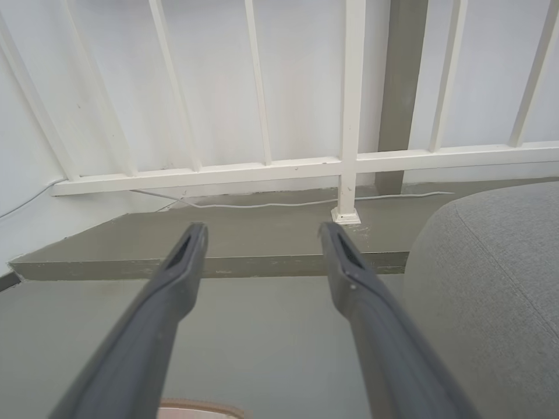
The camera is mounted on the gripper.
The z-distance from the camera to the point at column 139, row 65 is 0.83 metres.
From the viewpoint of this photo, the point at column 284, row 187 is 1.04 metres away.
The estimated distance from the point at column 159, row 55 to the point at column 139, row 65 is 0.07 metres.
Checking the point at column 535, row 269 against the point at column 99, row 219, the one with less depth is the point at column 535, row 269.
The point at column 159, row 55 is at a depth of 0.82 metres.
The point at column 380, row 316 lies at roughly 0.07 metres from the camera.
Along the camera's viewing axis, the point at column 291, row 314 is 0.67 metres out.
